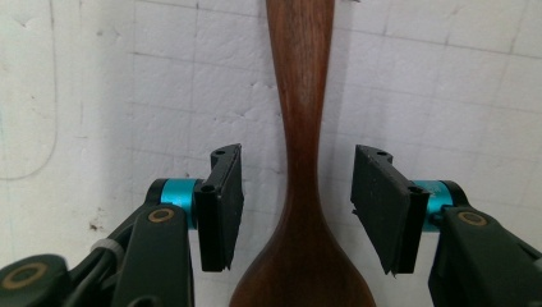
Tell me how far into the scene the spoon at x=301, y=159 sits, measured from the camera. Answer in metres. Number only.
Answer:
0.091
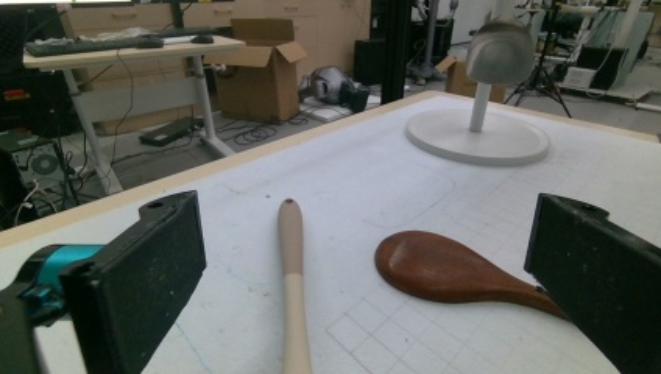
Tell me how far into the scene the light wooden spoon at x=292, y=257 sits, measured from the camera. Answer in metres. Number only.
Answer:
0.255
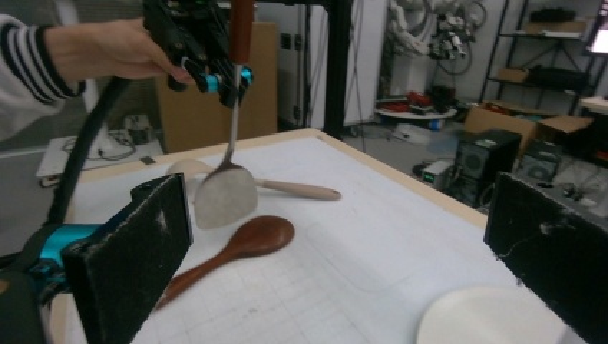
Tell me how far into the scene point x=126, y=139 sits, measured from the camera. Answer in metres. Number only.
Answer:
2.184
